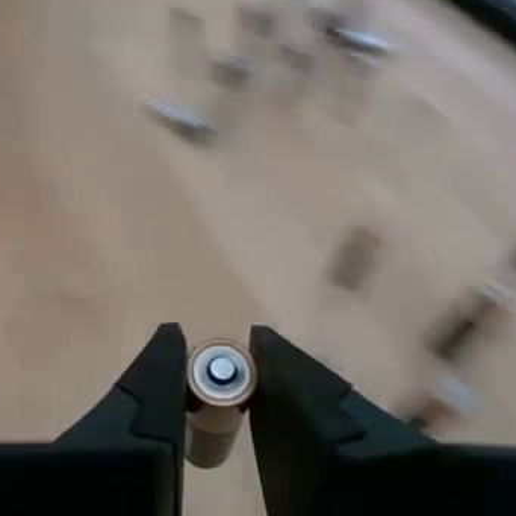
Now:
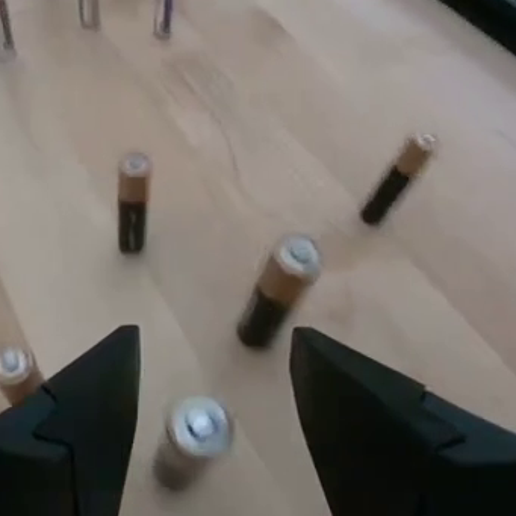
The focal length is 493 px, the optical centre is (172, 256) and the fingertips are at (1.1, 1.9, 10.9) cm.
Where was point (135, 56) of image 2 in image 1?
[326, 133]
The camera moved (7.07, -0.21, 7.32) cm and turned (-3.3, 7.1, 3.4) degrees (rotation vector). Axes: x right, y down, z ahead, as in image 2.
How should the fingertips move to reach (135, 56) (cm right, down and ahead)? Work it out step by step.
Same point in image 1: (326, 133)
Lens distortion: small
Corrected for the turn = (326, 133) rotated by (3.3, -7.1, -3.4) degrees = (255, 99)
Parallax in x = 255 − 135 = 120 px
Pixels from centre = 255 − 172 = 83 px
Depth = (focal length × move right − pixels from centre × move ahead) ÷ parallax = (493 × 7.07 − 83 × 7.32) ÷ 120 = (3485.51 − 607.56) ÷ 120 = 2877.95 ÷ 120 = 24.0 cm
Right of the camera = (x − centre x) × depth ÷ focal length = (135 − 172) × 24.0 ÷ 493 = -1.8 cm
Down from the camera = (y − centre y) × depth ÷ focal length = (56 − 256) × 24.0 ÷ 493 = -9.7 cm
From the fingertips = (right, down, depth) − fingertips = (-1.8, -9.7, 24.0) − (1.1, 1.9, 10.9) = (-2.9, -11.6, 13.1) cm
Between the fingers? no
